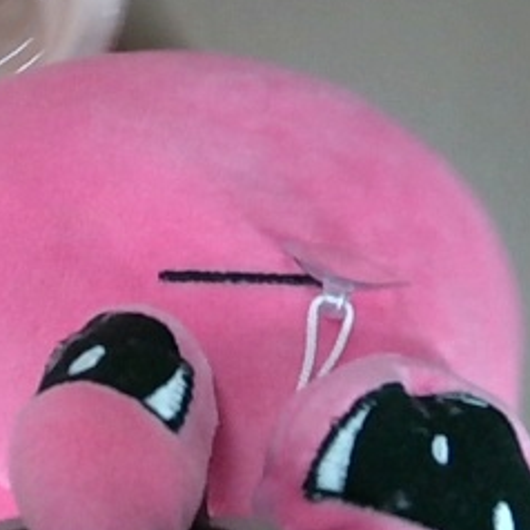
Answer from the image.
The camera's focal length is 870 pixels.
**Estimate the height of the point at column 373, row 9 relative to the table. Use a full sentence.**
Relative to the table, the height of the point at column 373, row 9 is 0.0 centimeters.

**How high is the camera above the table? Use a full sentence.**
The camera is 45.7 centimeters above the table.

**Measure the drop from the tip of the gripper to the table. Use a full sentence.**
The tool tip's height over the table is 30.1 centimeters.

